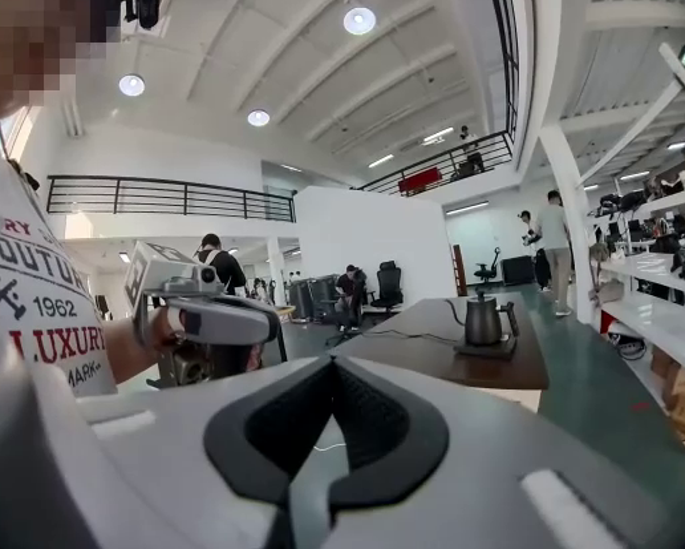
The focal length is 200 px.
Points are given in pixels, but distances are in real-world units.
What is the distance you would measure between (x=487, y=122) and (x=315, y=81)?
5059 millimetres

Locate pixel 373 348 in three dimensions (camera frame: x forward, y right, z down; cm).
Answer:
(86.1, 13.8, 33.0)

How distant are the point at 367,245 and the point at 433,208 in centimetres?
150.2

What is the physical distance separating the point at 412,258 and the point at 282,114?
18.205 feet

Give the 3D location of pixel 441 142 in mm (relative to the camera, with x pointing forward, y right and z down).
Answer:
(6342, 3854, -4980)

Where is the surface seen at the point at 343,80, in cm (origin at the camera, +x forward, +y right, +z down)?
(402.8, 5.8, -522.0)

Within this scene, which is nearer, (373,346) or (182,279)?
(182,279)

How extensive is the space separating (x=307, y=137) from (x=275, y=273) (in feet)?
16.298

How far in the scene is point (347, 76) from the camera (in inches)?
154.02

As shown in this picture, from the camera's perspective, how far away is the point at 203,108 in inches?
143.72

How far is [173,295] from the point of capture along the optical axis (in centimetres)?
15.5

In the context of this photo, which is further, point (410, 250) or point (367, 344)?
point (410, 250)

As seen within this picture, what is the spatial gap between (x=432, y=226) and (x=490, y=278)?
103.39 inches

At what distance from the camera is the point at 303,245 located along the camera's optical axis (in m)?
5.357

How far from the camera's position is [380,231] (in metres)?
3.900

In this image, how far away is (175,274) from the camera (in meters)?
0.170

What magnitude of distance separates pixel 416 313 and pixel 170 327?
135.3 centimetres

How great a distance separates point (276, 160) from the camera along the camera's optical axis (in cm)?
538.5

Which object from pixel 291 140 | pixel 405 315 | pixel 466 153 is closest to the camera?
pixel 405 315

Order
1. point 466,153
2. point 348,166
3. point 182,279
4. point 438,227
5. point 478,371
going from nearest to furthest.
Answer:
1. point 182,279
2. point 478,371
3. point 438,227
4. point 466,153
5. point 348,166

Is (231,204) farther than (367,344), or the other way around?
(231,204)

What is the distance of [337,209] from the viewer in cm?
448.7

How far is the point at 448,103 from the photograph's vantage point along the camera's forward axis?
4.786 metres
